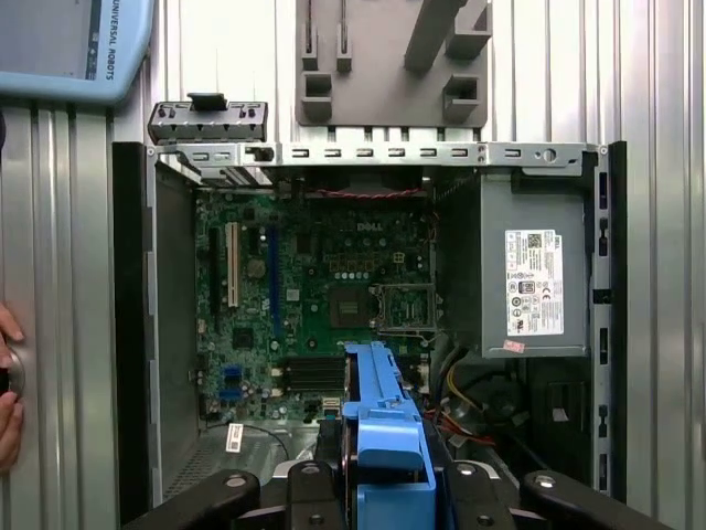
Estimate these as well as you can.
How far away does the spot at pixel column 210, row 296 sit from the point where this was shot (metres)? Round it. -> 0.45m
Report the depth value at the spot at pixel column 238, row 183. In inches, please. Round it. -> 17in
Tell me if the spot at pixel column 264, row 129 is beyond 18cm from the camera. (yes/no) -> Yes
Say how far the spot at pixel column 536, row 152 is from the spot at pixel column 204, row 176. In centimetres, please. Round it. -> 25cm
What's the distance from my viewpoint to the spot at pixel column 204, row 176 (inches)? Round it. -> 14in
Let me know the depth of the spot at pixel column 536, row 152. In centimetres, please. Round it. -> 31cm
